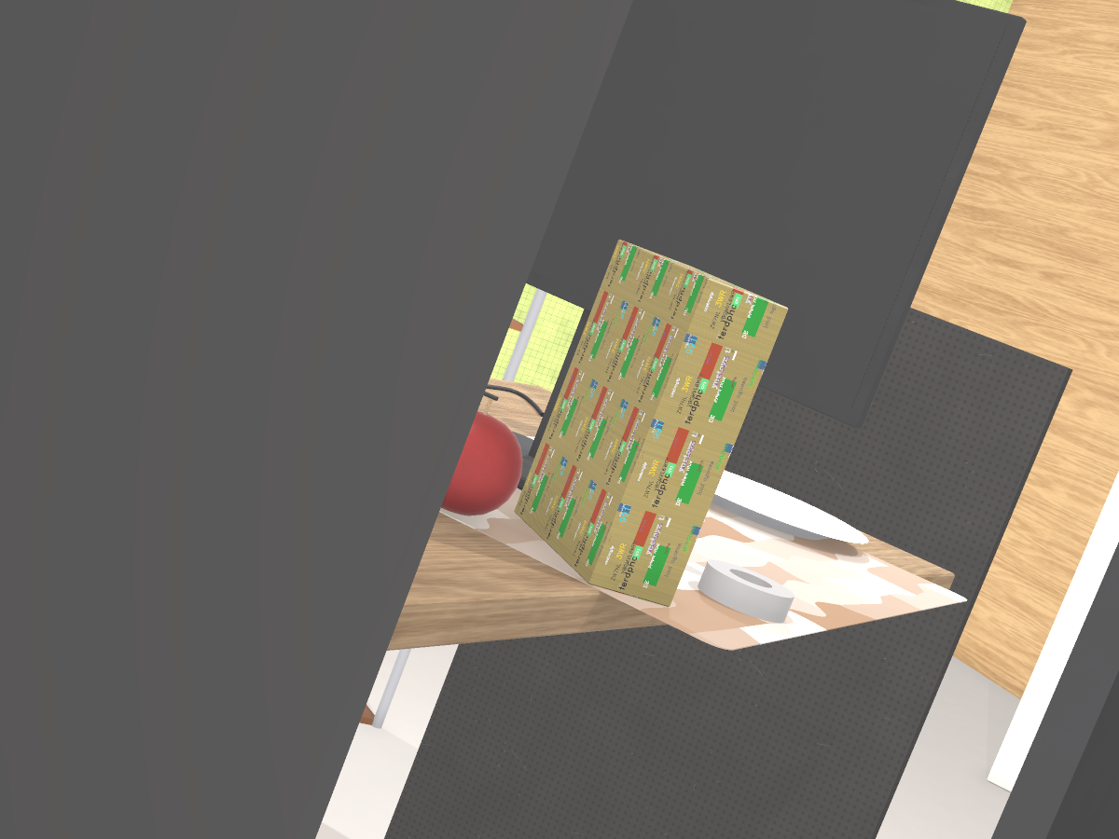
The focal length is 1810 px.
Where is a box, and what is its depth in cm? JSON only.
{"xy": [647, 421], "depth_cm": 113.4}
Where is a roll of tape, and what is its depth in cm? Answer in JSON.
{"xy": [746, 591], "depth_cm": 123.7}
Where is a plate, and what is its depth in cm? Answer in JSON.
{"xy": [780, 511], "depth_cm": 179.6}
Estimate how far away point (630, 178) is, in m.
1.457
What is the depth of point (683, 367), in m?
1.127
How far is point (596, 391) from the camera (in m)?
1.218
